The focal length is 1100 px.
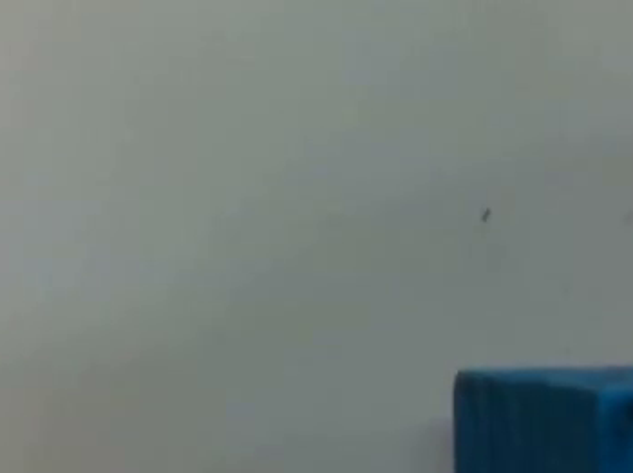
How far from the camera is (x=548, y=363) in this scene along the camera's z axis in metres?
0.173

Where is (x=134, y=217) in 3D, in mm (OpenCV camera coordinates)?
(-25, -3, 151)

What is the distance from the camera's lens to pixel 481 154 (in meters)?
0.166

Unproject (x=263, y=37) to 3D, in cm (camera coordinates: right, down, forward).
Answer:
(-0.7, -2.7, 15.4)

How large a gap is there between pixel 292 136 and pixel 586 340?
59mm

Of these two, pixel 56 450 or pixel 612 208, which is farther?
pixel 612 208

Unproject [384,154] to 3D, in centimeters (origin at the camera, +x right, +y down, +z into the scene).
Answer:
(1.0, -1.2, 16.1)

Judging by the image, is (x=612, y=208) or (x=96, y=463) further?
(x=612, y=208)

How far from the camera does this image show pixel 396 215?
0.533ft

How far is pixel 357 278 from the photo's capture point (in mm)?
161

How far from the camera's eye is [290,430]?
160 millimetres

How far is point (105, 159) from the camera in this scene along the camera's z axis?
14.9 centimetres

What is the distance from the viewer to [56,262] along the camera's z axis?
0.148 m

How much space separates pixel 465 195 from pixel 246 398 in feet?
0.146

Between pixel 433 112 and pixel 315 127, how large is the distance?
0.018 m

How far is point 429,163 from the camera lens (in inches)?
6.44

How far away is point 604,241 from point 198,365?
0.221 feet

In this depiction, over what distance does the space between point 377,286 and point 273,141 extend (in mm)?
26

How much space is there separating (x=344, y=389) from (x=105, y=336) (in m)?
0.036

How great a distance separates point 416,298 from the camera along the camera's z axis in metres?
0.165
